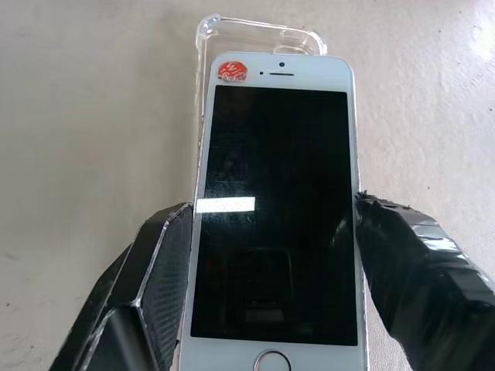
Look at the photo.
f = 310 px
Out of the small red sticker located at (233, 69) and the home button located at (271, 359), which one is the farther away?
The small red sticker
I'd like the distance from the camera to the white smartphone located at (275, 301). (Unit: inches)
Roughly 3.7 inches
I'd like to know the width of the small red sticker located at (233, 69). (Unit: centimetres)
Roughly 1.1 centimetres
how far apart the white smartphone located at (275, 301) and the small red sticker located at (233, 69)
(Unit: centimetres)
Roughly 8.6 centimetres
